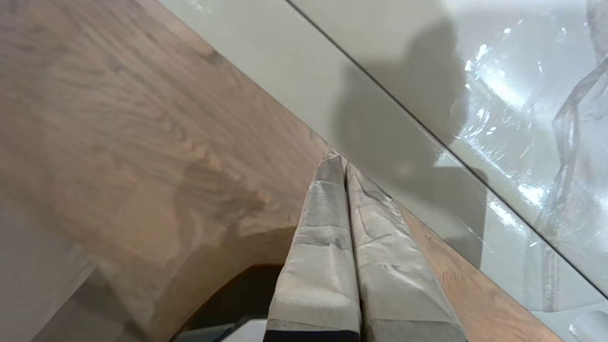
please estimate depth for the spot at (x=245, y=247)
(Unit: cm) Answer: 86.1 cm or so.
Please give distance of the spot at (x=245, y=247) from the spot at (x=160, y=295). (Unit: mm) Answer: About 261 mm apart.
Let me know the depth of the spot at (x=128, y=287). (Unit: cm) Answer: I'd say 92.0 cm.
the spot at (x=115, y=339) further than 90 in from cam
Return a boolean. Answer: false
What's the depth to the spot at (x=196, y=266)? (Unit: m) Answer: It's 0.885 m away.
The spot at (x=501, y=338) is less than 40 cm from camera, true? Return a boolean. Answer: false
